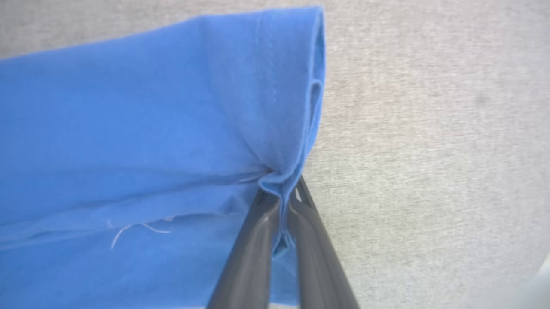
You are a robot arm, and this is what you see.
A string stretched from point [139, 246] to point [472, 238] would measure 0.195 m.
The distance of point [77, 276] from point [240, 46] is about 0.142 m.
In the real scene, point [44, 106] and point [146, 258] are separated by 0.088 m, point to point.
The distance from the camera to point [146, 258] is 0.106 m.
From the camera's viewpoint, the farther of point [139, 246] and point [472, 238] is point [472, 238].
